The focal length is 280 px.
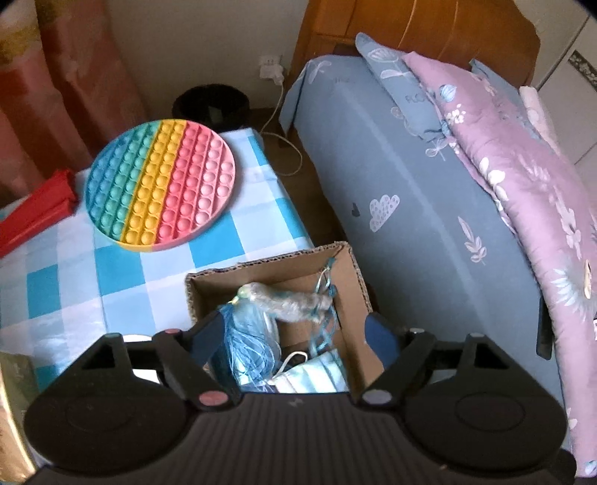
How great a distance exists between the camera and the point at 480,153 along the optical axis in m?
0.574

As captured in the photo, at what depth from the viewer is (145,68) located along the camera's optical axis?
69.9 centimetres

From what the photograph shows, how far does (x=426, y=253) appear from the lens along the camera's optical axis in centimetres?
57.0

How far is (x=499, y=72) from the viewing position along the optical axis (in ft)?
3.282

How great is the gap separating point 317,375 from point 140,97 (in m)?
1.040

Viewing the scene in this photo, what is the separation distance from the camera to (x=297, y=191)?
1014 millimetres

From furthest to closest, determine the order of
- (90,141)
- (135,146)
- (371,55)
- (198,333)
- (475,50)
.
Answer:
(475,50) > (371,55) > (90,141) > (135,146) > (198,333)

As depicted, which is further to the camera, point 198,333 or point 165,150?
point 165,150

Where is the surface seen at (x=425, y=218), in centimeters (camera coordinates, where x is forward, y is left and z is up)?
(55.3, -27.9, 6.9)

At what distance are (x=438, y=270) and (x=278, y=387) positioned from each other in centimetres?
47.1

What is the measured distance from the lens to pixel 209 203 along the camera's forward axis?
0.983 ft

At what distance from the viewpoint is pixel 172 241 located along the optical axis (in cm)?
26.9

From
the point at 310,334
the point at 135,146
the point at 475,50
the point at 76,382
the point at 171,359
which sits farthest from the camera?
the point at 475,50

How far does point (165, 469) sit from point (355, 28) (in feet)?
3.365

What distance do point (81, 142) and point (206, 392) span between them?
0.620 metres

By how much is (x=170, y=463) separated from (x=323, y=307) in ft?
0.718

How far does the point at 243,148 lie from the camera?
0.357 m

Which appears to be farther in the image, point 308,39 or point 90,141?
point 308,39

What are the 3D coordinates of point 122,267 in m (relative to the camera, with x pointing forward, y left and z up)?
(0.255, 0.186, -0.018)

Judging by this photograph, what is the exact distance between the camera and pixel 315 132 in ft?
2.742

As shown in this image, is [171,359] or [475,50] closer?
[171,359]

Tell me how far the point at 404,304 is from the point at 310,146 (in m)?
0.582

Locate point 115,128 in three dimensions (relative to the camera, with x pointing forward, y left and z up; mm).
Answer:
(560, 474, 320)
